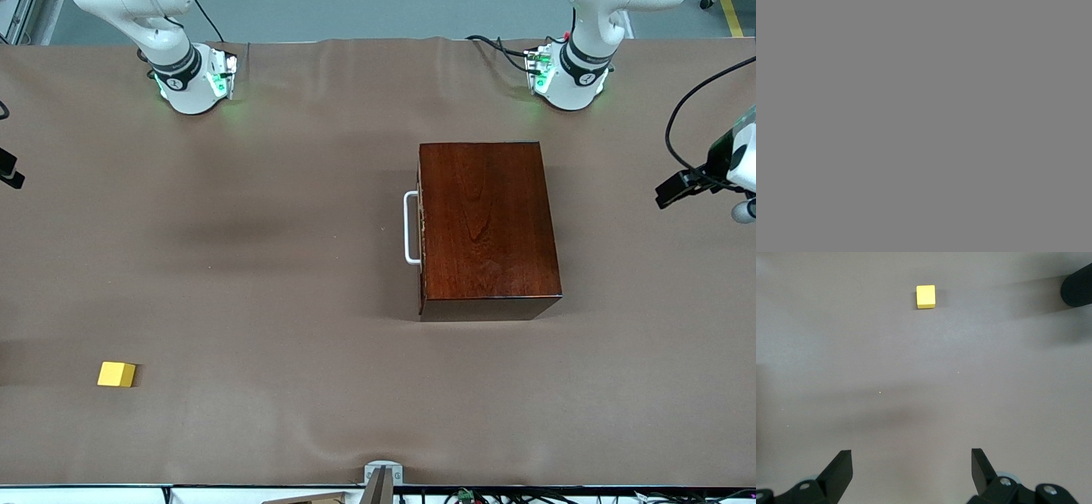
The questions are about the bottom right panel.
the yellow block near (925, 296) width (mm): 52
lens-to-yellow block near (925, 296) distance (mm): 543
